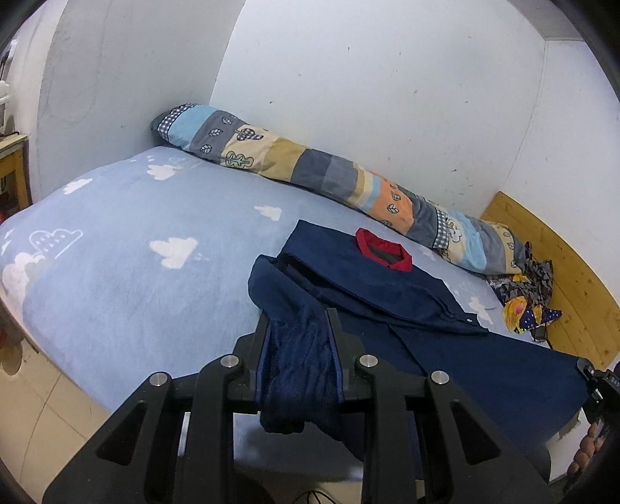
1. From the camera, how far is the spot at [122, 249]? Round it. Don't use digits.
Thirty-three centimetres.
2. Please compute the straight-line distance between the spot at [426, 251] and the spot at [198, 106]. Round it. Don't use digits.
One hundred nine centimetres.
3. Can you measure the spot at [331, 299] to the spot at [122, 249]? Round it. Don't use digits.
Thirty-seven centimetres.
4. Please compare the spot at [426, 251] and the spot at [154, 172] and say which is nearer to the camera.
The spot at [154, 172].
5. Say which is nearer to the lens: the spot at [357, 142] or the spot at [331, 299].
The spot at [331, 299].
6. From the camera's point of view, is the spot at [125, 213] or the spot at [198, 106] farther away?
The spot at [198, 106].
